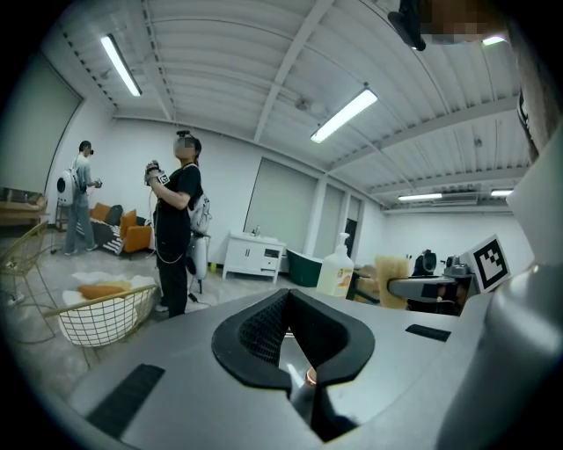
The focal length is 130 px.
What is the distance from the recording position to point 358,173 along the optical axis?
10.662 feet

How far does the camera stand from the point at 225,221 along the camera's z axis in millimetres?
2607

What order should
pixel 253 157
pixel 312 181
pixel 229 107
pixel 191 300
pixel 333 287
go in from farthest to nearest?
pixel 312 181 → pixel 253 157 → pixel 229 107 → pixel 191 300 → pixel 333 287

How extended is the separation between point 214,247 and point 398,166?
173.84 inches

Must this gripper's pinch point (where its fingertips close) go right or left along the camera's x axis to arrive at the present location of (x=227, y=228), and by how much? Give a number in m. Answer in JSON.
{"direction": "left", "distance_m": 1.246}

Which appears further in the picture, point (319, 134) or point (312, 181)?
point (312, 181)

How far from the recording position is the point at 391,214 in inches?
168.20

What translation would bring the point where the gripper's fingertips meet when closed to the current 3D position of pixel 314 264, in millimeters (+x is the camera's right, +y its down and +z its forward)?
(525, 726, 2418)

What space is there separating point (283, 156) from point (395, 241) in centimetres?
462.9

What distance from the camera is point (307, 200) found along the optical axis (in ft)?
11.347

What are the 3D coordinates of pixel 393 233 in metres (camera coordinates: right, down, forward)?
(3.852, 0.322, 4.086)

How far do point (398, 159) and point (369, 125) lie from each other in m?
1.152

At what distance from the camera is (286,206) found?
3.225 metres

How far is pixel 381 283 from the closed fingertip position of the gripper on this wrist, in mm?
179

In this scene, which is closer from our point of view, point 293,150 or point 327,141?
point 327,141

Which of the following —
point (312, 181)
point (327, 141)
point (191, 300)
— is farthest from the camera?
point (312, 181)

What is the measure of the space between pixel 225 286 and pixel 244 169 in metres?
2.379

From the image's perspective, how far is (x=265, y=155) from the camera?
2.939 m

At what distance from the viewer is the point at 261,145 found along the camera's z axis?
2.678 metres

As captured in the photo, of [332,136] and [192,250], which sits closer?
[192,250]

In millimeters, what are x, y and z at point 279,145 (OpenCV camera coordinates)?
(-186, -1835, 2819)

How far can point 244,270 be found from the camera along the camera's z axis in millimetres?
2263

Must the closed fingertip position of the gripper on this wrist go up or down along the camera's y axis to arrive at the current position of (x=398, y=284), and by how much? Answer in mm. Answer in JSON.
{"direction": "down", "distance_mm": 39}

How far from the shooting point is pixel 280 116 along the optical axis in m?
2.004

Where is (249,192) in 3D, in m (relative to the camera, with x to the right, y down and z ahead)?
(-0.831, -0.696, 2.822)

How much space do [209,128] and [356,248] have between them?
5.158 m

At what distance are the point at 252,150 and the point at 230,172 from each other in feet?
2.456
